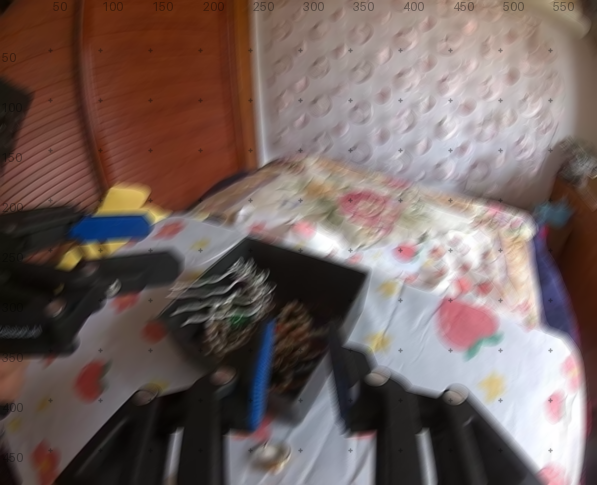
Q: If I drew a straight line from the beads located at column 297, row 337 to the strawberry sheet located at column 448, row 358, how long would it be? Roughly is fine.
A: Roughly 0.14 meters.
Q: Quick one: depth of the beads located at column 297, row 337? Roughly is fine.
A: Roughly 0.20 meters.
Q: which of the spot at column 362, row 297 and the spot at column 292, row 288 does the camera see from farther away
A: The spot at column 292, row 288.
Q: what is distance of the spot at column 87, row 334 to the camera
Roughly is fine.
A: Roughly 0.22 meters.
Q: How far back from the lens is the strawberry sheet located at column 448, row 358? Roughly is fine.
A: Roughly 0.19 meters.
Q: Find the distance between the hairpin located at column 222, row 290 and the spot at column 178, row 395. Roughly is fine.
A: Roughly 0.17 meters.
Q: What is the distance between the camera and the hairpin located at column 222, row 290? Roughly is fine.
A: Roughly 0.24 meters.
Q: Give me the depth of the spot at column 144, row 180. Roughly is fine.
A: Roughly 0.81 meters.
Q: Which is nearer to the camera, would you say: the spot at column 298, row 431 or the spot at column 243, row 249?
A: The spot at column 298, row 431.
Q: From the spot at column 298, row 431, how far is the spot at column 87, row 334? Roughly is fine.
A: Roughly 0.26 meters.
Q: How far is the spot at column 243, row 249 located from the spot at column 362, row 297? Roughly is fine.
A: Roughly 0.12 meters.
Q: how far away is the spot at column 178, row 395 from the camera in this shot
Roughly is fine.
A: Roughly 0.07 meters.
